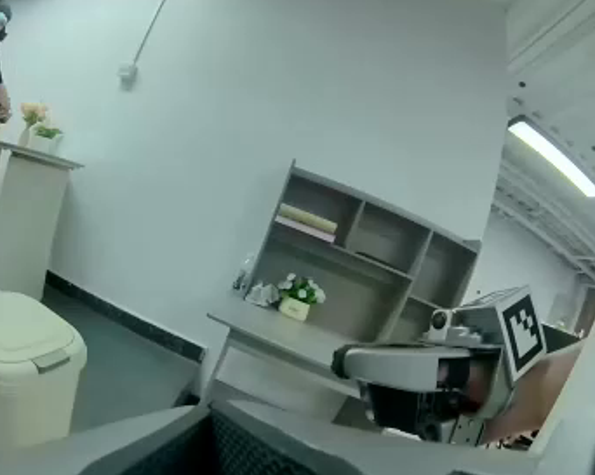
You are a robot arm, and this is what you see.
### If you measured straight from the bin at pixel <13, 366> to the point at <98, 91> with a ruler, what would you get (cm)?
162.3 cm

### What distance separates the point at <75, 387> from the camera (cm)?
33.7 cm

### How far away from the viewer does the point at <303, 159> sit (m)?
1.247 m

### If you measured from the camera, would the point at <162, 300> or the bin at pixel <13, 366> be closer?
the bin at pixel <13, 366>

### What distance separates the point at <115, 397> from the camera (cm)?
68.8 cm

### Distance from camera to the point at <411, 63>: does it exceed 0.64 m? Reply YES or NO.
YES

